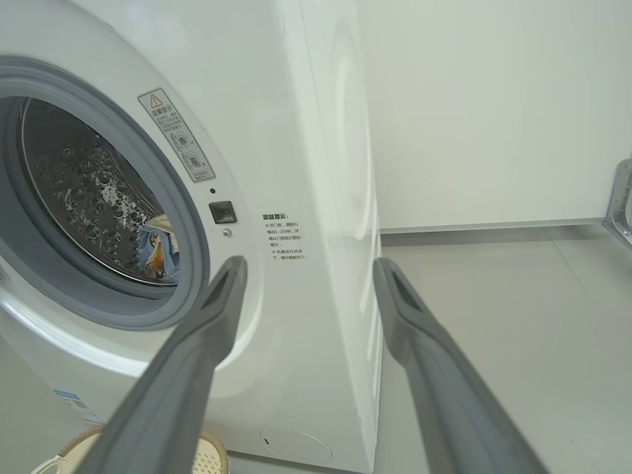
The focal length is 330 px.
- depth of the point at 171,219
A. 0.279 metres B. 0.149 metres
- A
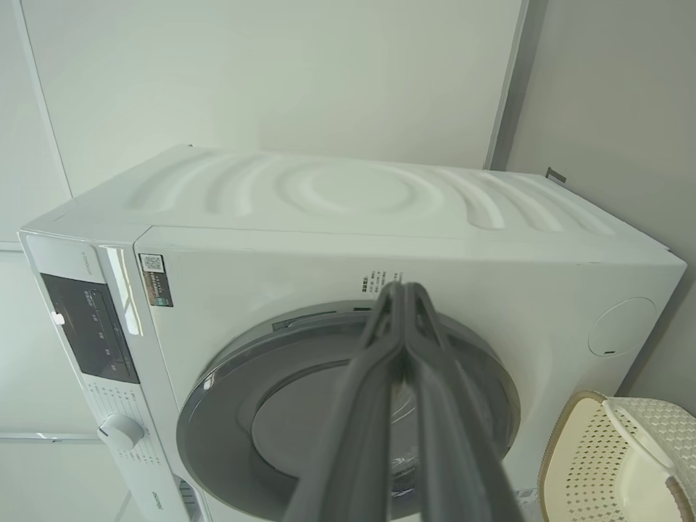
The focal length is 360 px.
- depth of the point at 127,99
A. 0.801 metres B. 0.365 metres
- A
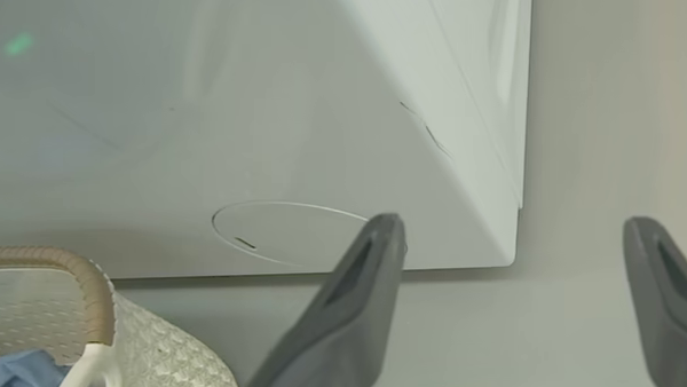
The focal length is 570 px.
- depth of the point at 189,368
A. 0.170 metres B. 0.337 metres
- B
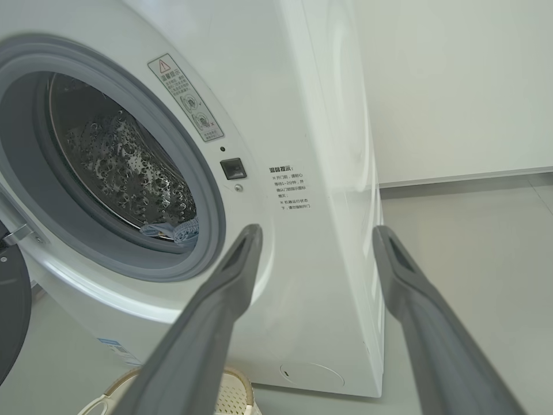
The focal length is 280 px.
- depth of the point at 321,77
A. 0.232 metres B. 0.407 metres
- A
